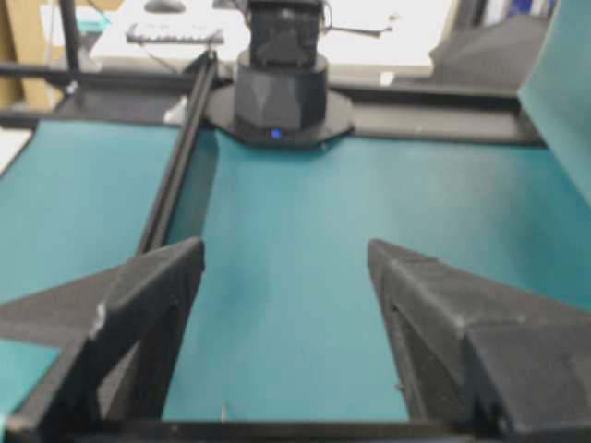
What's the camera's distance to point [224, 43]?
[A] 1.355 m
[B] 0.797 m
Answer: [A]
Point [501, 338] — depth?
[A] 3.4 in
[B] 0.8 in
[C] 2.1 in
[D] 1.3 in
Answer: [A]
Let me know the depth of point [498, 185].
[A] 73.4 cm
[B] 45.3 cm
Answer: [A]
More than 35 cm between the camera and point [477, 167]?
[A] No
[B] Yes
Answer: [B]
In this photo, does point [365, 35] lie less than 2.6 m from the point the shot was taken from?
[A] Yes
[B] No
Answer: [A]
